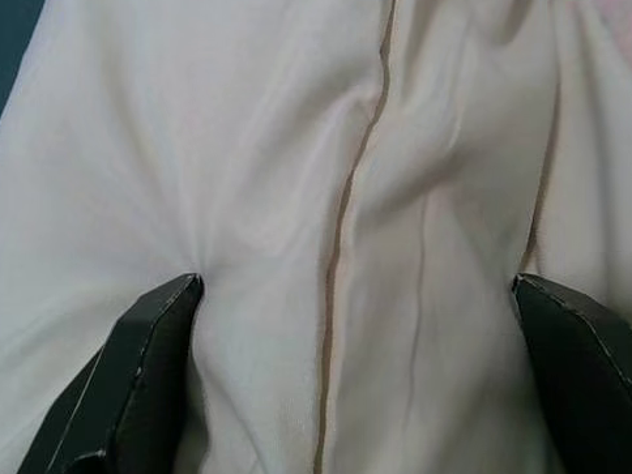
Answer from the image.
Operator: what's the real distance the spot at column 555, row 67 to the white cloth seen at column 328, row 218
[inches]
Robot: The distance is about 2.5 in.
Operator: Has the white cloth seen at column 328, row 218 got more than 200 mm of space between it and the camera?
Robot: no
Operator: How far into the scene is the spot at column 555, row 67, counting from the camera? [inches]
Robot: Somewhere near 4.5 in.
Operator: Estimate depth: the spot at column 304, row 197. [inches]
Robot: Somewhere near 3.7 in.
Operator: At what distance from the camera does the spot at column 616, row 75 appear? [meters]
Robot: Around 0.113 m.
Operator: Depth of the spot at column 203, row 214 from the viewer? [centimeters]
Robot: Approximately 10.5 cm.
